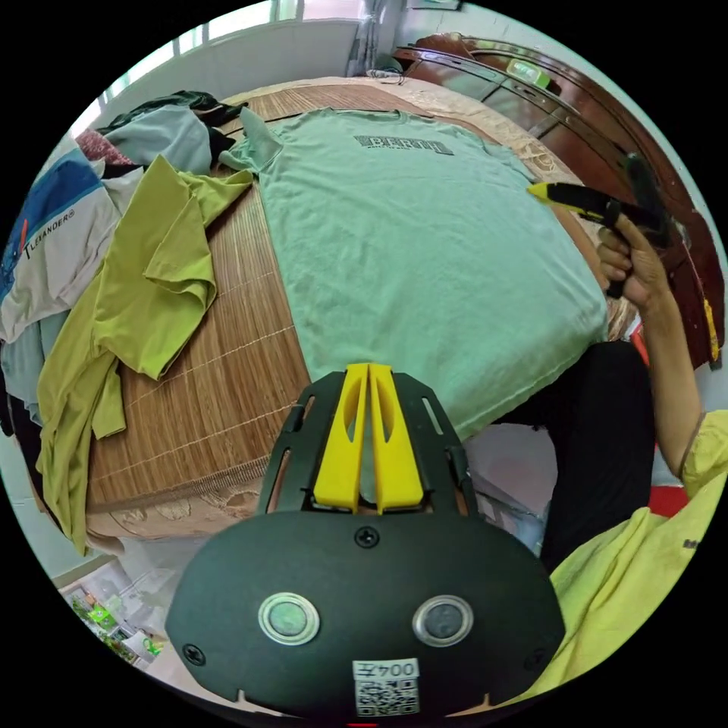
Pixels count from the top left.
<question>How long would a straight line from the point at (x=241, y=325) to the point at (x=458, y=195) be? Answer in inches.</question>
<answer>About 14.9 in.</answer>
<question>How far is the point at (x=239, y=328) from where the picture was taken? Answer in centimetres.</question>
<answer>About 22.9 cm.</answer>
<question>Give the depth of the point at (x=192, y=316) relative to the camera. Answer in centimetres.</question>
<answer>About 22.5 cm.</answer>
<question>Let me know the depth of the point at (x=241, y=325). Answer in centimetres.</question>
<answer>About 22.9 cm.</answer>
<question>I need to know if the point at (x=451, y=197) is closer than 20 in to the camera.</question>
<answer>Yes.</answer>
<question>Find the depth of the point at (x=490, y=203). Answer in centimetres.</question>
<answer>About 25.9 cm.</answer>
